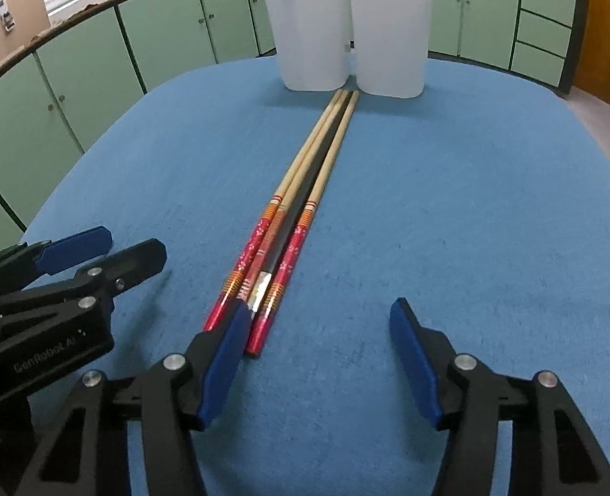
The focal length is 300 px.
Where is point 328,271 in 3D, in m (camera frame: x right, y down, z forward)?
(0.012, 0.012, 0.149)

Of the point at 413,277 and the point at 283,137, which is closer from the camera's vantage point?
the point at 413,277

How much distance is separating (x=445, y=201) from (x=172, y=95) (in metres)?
0.358

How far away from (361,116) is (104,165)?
0.869 ft

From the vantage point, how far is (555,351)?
3.94 inches

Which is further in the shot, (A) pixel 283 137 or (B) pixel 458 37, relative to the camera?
(B) pixel 458 37

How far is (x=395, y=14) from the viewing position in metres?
0.167

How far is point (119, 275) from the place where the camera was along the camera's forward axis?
0.119 metres

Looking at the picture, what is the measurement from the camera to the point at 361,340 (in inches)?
4.97

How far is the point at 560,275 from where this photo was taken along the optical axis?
0.400 ft

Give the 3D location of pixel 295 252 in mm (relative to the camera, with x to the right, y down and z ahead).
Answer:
(-5, 2, 156)

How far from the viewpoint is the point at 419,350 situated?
0.085 metres

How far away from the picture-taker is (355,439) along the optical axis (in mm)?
101

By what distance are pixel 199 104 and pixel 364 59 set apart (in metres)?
0.189

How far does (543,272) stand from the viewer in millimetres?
126

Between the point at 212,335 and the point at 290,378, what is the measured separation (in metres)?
0.047

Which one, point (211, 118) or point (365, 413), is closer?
point (365, 413)

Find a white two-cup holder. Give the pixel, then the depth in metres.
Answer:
(348, 26), 0.195 metres
